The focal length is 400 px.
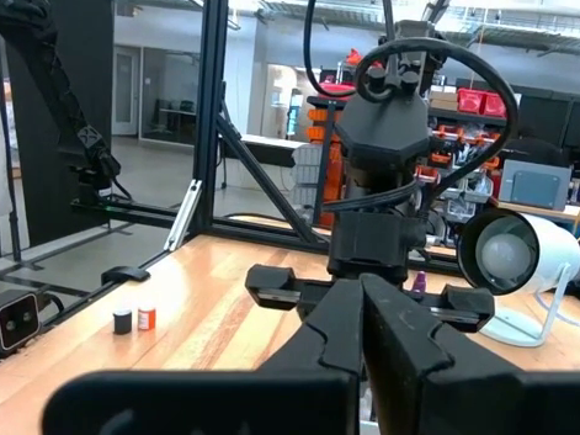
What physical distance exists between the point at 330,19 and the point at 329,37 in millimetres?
202

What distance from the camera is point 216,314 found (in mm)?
512

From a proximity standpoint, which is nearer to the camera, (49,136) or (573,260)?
(573,260)

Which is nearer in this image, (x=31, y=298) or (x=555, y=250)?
(x=31, y=298)

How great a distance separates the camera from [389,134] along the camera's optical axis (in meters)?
0.270

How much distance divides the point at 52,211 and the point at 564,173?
121.45 inches

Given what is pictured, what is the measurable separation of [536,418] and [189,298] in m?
0.542

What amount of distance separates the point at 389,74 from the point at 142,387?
0.291 meters

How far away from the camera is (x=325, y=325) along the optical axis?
73mm

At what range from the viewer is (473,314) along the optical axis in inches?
10.35

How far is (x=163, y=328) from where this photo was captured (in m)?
0.470

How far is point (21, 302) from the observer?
0.402 m

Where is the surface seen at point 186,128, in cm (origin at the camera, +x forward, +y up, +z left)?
(469.9, 101.8, 117.3)

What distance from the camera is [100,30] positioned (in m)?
2.857

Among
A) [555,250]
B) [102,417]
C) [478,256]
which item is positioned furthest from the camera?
[478,256]

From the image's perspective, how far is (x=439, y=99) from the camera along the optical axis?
2.186 metres

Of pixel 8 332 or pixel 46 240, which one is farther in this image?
pixel 46 240

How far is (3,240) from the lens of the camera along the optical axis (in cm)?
239.1

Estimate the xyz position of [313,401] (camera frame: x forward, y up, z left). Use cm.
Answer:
(3.5, -1.6, -0.2)

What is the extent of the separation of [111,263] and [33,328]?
7.605 ft

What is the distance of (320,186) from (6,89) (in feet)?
6.213

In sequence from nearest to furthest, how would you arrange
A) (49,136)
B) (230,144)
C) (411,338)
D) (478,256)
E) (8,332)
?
(411,338) < (8,332) < (478,256) < (230,144) < (49,136)

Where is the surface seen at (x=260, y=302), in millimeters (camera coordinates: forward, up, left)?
(313, -66, 22)
